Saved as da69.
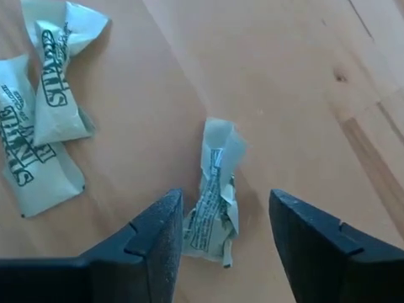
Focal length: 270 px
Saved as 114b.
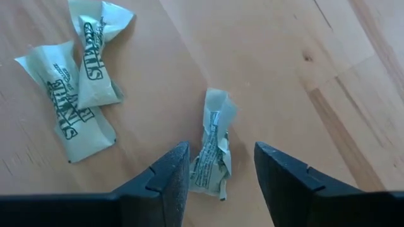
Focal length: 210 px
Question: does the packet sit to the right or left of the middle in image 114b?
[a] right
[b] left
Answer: [b]

